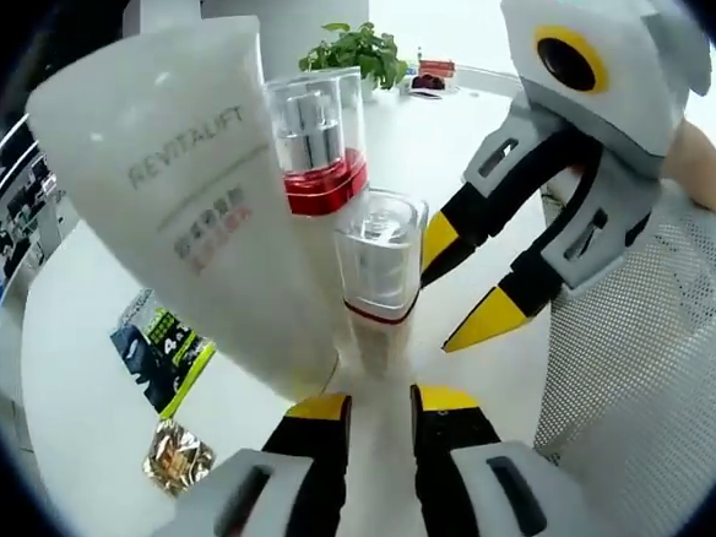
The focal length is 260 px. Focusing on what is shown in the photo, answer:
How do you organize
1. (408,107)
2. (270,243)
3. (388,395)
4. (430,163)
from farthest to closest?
(408,107) > (430,163) > (388,395) > (270,243)

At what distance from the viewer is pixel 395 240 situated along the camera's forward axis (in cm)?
7.5

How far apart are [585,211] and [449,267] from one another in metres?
0.079

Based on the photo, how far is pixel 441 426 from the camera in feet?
0.219

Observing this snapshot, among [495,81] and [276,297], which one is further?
[495,81]

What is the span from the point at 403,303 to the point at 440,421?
0.046m

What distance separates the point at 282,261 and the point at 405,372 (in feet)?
0.413

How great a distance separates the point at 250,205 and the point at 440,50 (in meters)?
2.458

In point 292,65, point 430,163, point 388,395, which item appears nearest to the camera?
point 388,395

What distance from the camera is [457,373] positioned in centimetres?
15.9

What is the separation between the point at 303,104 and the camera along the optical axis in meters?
0.069

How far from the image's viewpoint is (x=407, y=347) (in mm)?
178

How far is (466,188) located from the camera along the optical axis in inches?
4.66

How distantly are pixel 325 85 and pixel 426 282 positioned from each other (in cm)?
10.9

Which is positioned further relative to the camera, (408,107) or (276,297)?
(408,107)

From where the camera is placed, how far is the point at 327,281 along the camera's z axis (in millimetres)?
108

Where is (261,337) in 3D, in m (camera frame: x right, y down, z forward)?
(-0.030, 0.022, 0.075)

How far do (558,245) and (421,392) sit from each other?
0.083m

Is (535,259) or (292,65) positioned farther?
(292,65)

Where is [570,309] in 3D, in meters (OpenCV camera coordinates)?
(0.182, 0.036, 0.166)

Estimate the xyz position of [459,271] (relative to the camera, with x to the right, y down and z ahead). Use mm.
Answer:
(91, 3, 223)

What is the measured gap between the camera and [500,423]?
129mm

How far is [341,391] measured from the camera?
159mm
